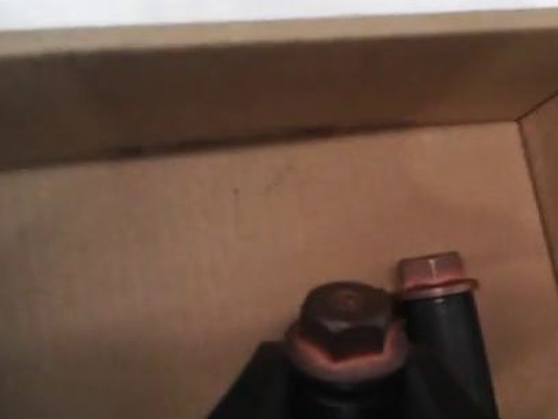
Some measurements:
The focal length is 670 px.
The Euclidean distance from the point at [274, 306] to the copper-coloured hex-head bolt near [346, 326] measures 2 inches.
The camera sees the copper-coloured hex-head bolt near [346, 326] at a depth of 4 inches.
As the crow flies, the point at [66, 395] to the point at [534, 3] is 6 inches.
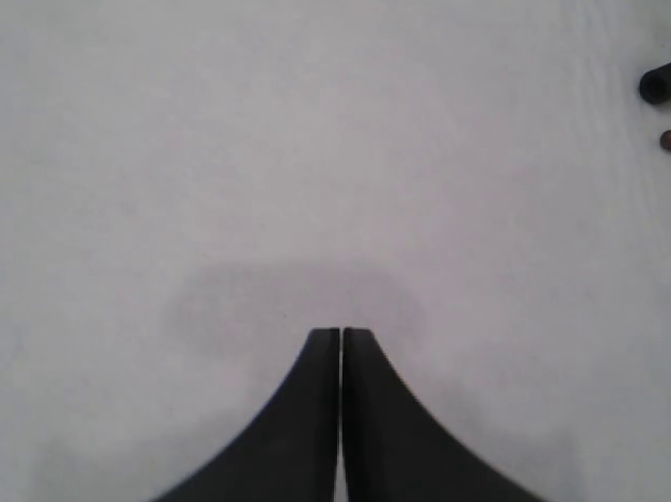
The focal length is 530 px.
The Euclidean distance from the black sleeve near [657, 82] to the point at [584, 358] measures 6 inches.
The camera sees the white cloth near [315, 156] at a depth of 8 inches.
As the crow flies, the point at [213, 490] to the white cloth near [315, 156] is 7 inches.
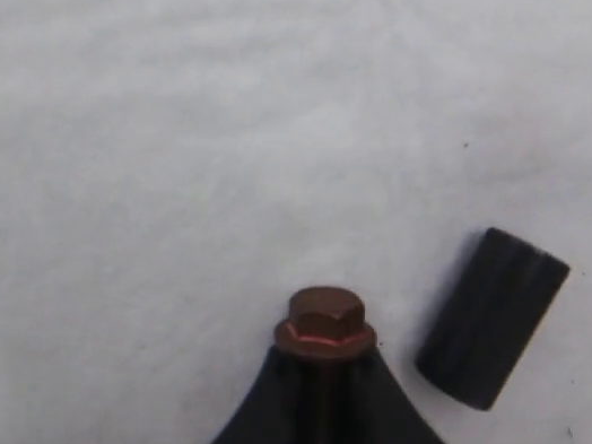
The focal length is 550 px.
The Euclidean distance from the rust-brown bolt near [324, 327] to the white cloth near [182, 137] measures 2 inches.
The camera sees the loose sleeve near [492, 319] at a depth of 4 inches.
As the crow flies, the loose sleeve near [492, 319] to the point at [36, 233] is 4 inches.
